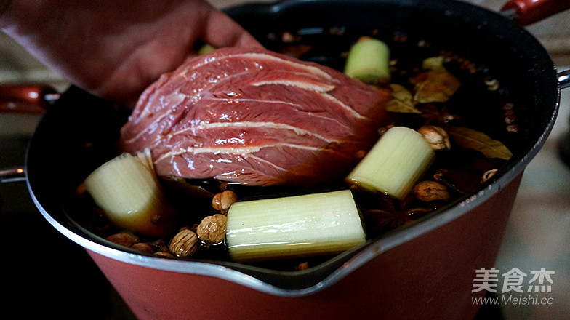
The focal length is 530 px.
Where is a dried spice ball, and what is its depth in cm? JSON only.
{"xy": [431, 191], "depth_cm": 23.8}
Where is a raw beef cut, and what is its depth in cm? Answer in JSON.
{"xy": [256, 120], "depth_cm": 26.1}
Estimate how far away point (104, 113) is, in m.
0.335
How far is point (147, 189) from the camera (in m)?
0.261
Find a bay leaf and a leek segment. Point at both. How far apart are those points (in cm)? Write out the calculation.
Bay leaf: pixel (478, 142), depth ≈ 26.1 cm
Leek segment: pixel (293, 226), depth ≈ 22.2 cm
Difference in the image plane ≈ 10.0 cm
Depth difference = 26.1 − 22.2 = 3.9 cm
Total distance = √(difference in the image plane² + depth difference²) = √(10.0² + 3.9²) = 10.7 cm
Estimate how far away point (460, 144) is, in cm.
26.3
